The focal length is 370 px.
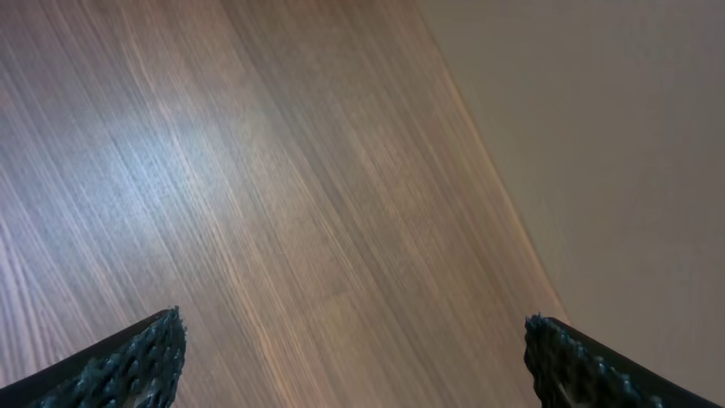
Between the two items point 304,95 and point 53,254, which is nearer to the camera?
point 53,254

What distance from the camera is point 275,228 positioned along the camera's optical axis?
13.91 inches

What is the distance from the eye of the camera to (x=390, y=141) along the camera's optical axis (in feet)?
1.460

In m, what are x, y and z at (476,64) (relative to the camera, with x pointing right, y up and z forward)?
(0.147, 0.184, 0.478)

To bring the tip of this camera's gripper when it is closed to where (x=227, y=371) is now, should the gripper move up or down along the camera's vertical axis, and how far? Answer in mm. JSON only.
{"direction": "down", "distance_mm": 104}

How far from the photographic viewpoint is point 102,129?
30.8 cm

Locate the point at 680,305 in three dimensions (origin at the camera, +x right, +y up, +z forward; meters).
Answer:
(0.338, -0.107, 0.388)

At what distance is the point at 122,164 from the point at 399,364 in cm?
31.7

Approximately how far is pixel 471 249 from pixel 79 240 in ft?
1.303

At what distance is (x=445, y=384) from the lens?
1.283 feet

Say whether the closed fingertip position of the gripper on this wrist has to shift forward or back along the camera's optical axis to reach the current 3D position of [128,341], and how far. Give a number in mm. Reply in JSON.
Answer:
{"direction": "back", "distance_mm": 20}

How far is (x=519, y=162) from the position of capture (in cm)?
47.9

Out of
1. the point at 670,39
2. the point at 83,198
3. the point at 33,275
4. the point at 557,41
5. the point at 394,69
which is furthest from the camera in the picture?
the point at 394,69

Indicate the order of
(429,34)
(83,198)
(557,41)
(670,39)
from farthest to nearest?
(429,34)
(557,41)
(670,39)
(83,198)

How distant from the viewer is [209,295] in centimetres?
31.2

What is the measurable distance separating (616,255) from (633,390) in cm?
43.7

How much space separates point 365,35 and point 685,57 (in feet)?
1.086

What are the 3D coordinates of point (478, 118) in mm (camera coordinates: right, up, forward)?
(158, 120, 506)

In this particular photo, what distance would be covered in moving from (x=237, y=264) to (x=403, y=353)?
0.191 metres

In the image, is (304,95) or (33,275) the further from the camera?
(304,95)

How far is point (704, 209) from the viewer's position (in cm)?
34.2

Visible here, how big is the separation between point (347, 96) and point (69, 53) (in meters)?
0.263

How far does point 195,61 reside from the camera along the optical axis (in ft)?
1.182

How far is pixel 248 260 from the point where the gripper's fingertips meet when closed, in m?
0.261

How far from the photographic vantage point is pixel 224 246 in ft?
1.076

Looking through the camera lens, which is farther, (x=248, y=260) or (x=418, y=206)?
(x=418, y=206)

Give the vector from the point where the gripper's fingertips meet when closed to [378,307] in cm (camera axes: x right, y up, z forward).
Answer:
(1.7, -7.2, 28.5)
